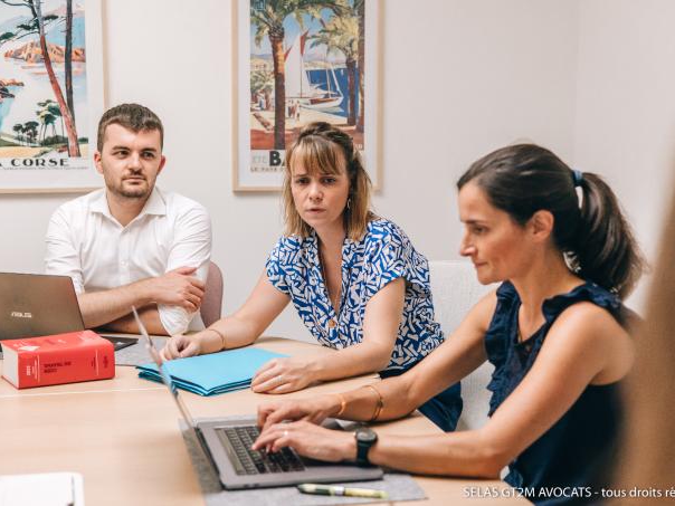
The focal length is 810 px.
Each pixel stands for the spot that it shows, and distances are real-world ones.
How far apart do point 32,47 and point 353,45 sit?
1251 mm

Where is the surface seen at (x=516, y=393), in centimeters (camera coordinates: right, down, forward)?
(29, 22, 129)

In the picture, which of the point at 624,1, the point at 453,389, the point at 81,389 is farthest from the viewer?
the point at 624,1

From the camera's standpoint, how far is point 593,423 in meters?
1.37

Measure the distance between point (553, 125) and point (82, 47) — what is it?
6.57 ft

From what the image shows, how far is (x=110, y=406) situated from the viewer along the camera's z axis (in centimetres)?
167

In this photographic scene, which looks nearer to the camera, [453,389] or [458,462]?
[458,462]

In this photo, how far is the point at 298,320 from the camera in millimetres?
3450

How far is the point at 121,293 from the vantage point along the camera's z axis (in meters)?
2.39

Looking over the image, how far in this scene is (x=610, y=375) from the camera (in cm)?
134

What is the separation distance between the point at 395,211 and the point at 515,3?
3.41 ft

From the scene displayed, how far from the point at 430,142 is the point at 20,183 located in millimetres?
1664

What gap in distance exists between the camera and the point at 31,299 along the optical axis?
78.9 inches

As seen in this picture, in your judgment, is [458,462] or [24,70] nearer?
[458,462]

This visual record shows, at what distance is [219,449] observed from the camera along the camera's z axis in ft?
4.37

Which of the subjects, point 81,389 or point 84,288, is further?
point 84,288

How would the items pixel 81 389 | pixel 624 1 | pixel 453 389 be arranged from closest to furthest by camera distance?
pixel 81 389, pixel 453 389, pixel 624 1

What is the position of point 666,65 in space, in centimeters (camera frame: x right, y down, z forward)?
(117, -67, 289)

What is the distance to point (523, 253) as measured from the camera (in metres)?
1.41

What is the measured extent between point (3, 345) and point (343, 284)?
860 mm

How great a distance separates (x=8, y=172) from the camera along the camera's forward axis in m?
3.10

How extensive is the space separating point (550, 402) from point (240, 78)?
232 cm

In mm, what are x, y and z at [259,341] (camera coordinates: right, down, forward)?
(-219, 249, 2290)
